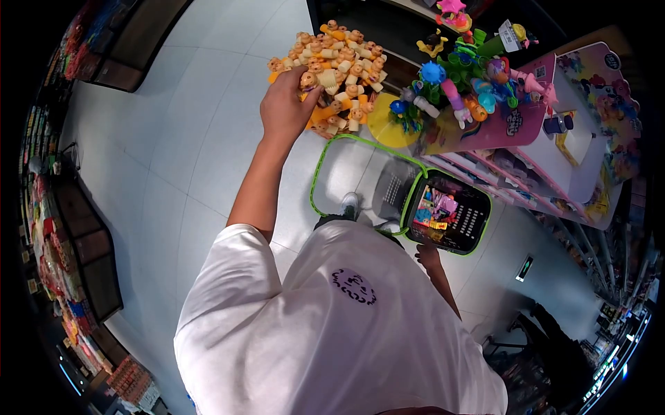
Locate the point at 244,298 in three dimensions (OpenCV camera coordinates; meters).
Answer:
(-0.107, 0.102, 0.198)

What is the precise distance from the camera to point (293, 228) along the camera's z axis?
1.358 metres

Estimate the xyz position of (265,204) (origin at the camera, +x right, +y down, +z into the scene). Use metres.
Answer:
(-0.132, 0.000, 0.347)

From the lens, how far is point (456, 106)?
504 mm

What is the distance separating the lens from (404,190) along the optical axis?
1.346 metres

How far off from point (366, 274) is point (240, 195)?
0.823ft

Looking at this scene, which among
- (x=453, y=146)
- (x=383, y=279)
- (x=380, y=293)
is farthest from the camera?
(x=453, y=146)

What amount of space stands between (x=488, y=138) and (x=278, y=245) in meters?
1.318

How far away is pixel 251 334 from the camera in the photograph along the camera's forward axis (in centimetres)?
16.1

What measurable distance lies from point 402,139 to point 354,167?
0.359 m

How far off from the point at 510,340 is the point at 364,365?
252.4 centimetres

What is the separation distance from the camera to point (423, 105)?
0.645 m

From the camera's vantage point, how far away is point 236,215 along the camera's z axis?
0.340 meters

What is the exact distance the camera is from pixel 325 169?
52.26 inches

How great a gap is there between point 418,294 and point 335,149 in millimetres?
1131

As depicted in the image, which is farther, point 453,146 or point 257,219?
point 453,146

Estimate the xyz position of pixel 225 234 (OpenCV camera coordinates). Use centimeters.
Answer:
(-19.6, 5.0, 31.6)

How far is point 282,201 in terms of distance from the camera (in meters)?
1.378

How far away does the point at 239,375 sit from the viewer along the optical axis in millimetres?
123

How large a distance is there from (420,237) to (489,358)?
198.8 centimetres

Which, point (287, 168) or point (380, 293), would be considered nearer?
point (380, 293)

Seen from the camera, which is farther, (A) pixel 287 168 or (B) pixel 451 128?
(A) pixel 287 168

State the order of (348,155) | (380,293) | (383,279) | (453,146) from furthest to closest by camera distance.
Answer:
(348,155)
(453,146)
(383,279)
(380,293)
